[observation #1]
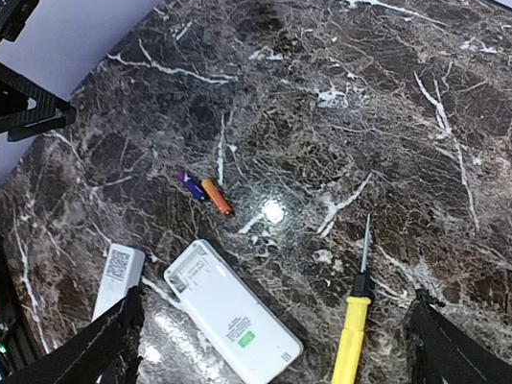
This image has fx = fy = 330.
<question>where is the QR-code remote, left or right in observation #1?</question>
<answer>left</answer>
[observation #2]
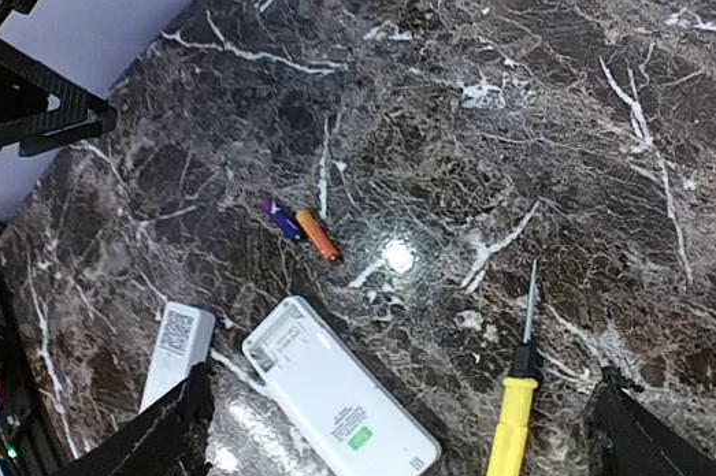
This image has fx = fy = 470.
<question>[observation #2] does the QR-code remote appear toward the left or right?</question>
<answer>left</answer>
